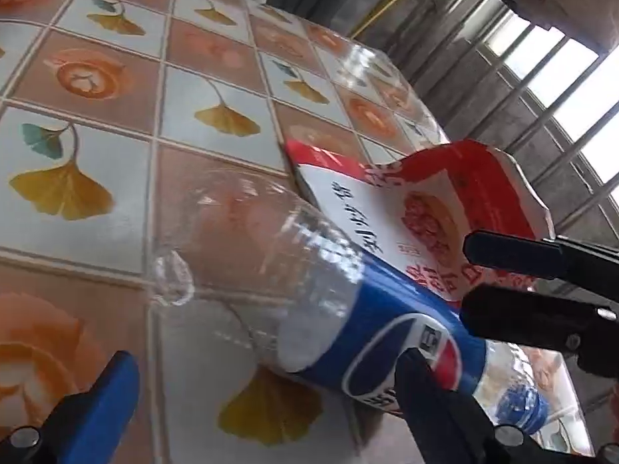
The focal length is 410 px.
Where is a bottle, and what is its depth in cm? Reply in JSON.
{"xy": [327, 313], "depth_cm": 13.9}
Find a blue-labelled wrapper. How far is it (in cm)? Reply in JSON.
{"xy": [397, 313], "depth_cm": 14.6}
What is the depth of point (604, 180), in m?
0.852
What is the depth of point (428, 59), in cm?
145.2
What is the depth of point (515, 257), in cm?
17.2
